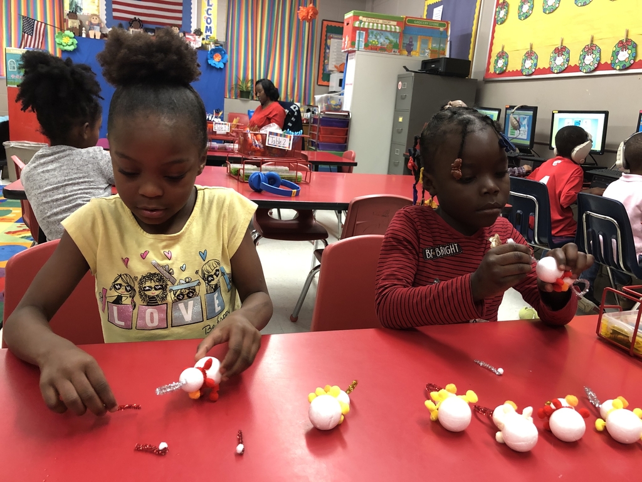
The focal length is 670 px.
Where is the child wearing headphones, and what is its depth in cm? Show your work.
Pixel: (565, 179)
Endpoints: (558, 243), (570, 125)
Size in pixels = sqrt((570 - 558)^2 + (243 - 125)^2) = 119 px
Physical size: about 61.8 cm
Distance from the camera = focal length * physical size / size in pixels = 670 * 61.8 / 119 = 347.9 cm
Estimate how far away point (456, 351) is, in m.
1.296
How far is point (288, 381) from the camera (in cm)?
118.4
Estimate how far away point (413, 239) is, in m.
1.545
